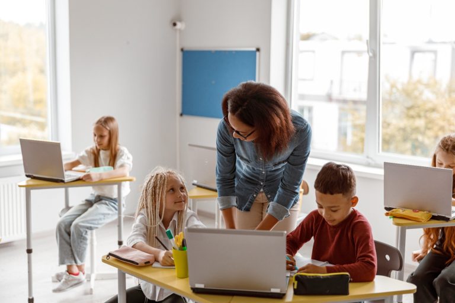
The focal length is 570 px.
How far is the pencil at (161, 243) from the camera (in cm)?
237.5
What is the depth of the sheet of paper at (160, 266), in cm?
205.1
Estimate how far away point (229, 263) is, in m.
1.728
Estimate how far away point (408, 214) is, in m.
2.658
